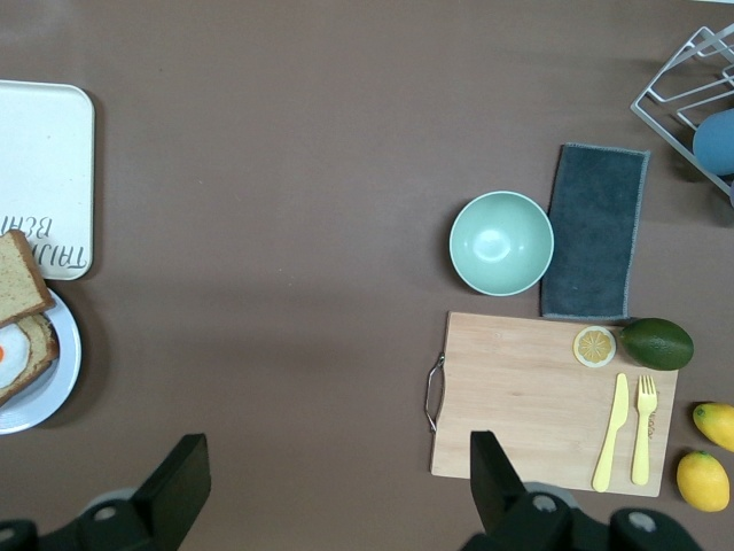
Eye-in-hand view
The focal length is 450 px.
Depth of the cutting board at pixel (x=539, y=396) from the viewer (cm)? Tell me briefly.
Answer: 62.2 centimetres, roughly.
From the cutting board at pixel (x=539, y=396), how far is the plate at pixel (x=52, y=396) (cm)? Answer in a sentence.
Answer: The distance is about 67.8 centimetres.
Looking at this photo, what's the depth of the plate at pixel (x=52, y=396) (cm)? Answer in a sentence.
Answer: The plate at pixel (x=52, y=396) sits about 60.7 centimetres away.
